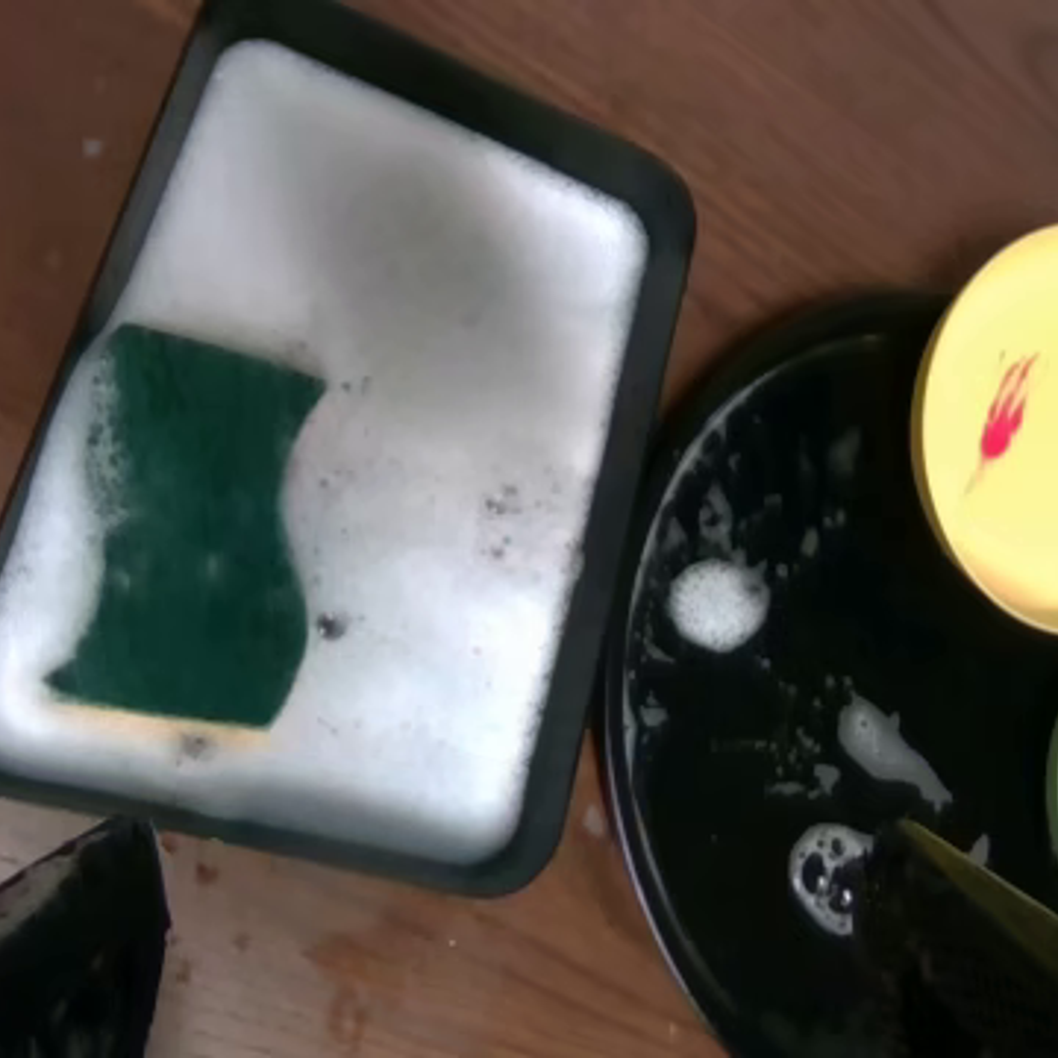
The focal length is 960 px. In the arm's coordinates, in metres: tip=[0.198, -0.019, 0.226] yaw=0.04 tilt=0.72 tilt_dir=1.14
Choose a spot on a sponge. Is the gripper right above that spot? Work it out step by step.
Sponge: pixel (192, 559)
Going straight down, the gripper lands at: (242, 745)
Gap right in the picture ≈ -0.020 m
Gap up in the picture ≈ 0.056 m
Picture right, in the arm's axes = (cos(yaw), sin(yaw)) = (cos(0.04), sin(0.04)) = (0.999, 0.040)
Picture up, in the arm's axes = (-sin(yaw), cos(yaw)) = (-0.040, 0.999)
Move = gap right × picture right + gap up × picture up = -0.020 × (0.999, 0.040) + 0.056 × (-0.040, 0.999) = (-0.022, 0.055) m
New position = tip + move = (0.198, -0.019) + (-0.022, 0.055) = (0.176, 0.036) m
Distance to move = √((-0.022)² + 0.055²) = 0.059 m
Lined up (within 0.02 m)? 0.059 ≥ 0.02, so no
